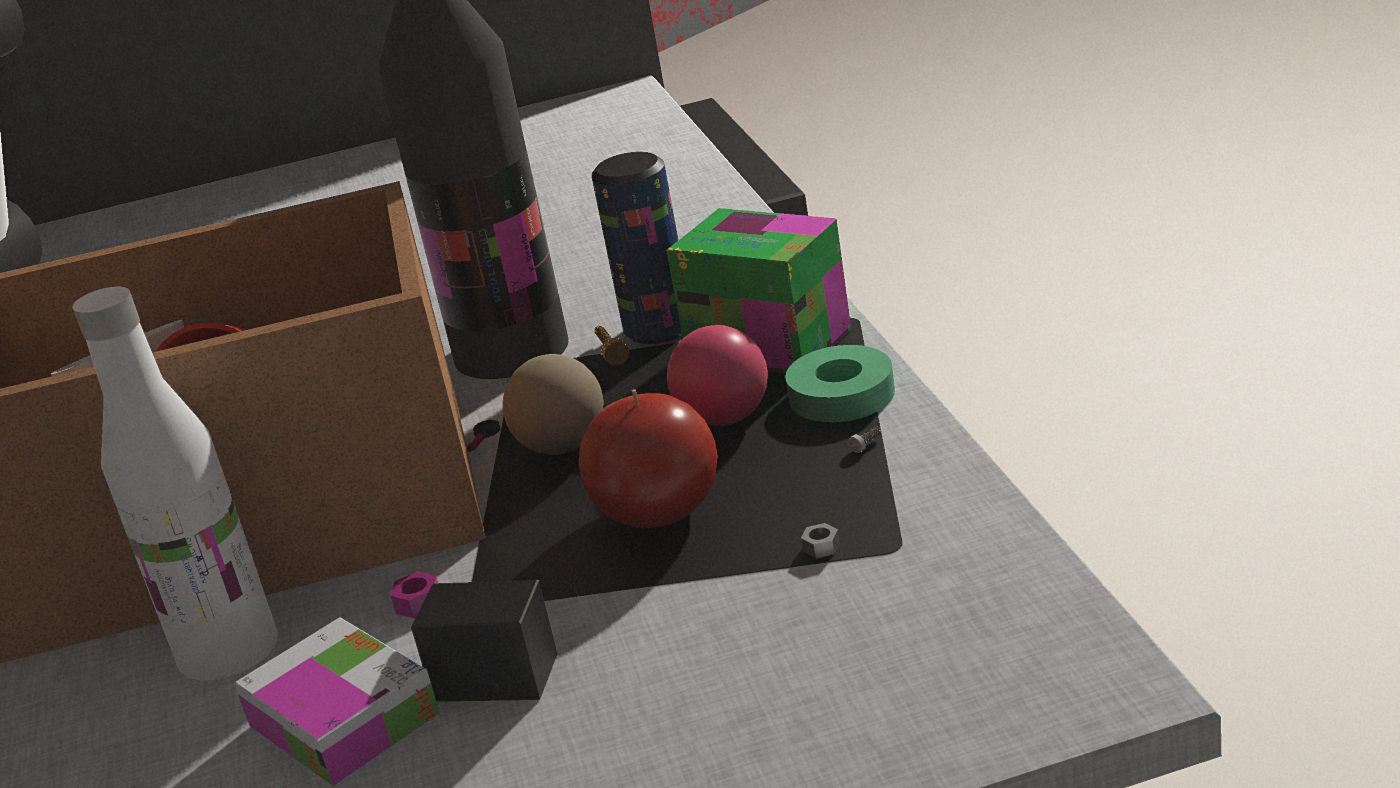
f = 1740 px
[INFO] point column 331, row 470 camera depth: 104.3 centimeters.
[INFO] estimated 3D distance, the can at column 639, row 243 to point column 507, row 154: 11.3 centimeters.
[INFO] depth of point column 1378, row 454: 244.9 centimeters.
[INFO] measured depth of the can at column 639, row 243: 124.2 centimeters.
